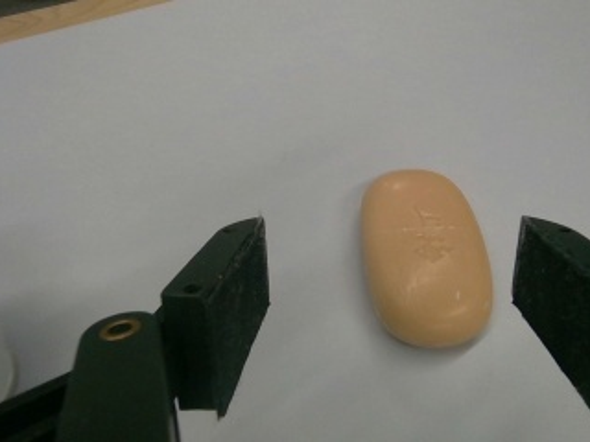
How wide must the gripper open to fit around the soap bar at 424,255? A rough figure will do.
~0.06 meters
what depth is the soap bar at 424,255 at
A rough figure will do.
~0.18 meters
